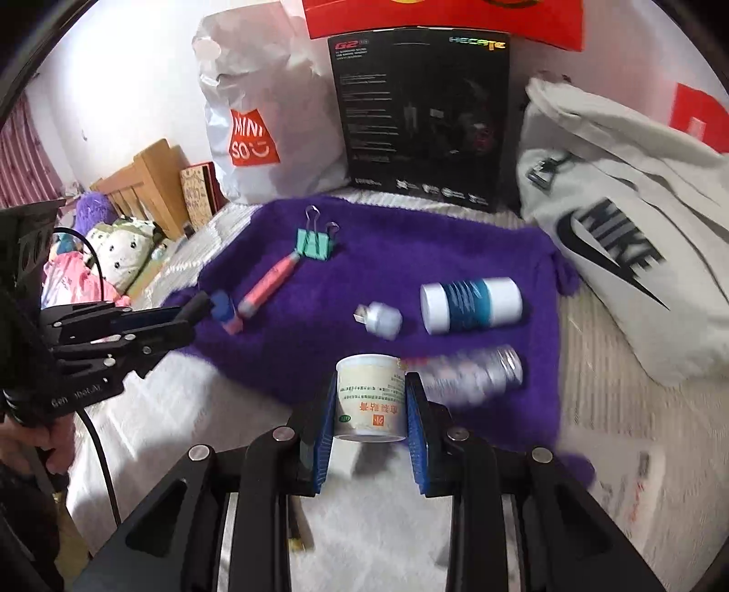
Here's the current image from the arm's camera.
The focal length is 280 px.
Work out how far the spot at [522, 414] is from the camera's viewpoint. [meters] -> 0.161 m
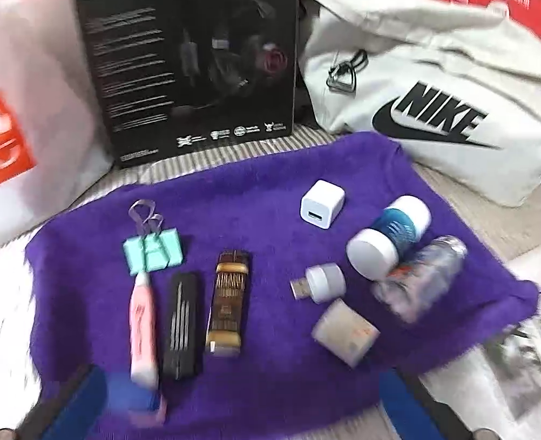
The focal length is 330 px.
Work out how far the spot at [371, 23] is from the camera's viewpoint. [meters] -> 0.278 m
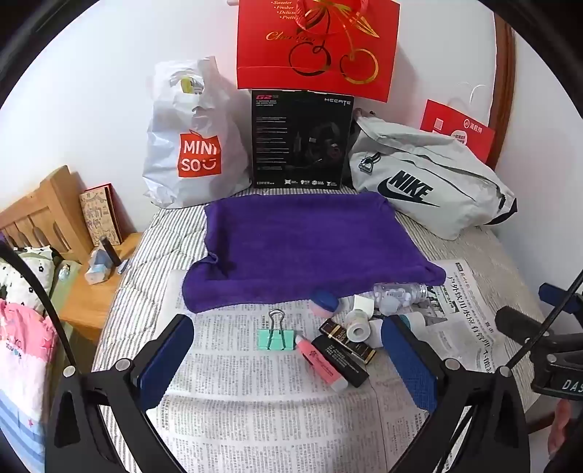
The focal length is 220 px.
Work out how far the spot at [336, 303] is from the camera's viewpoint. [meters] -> 0.263 m
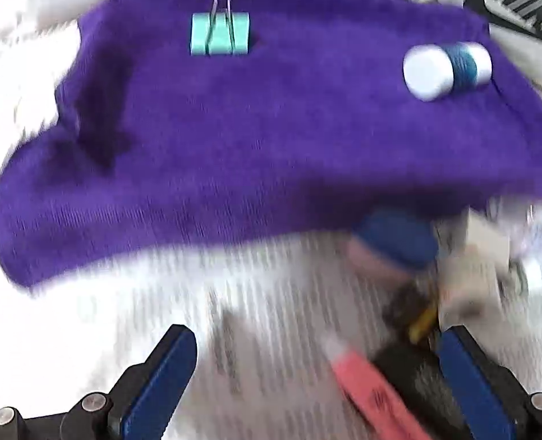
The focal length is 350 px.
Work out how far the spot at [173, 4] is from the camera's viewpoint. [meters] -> 0.233 m
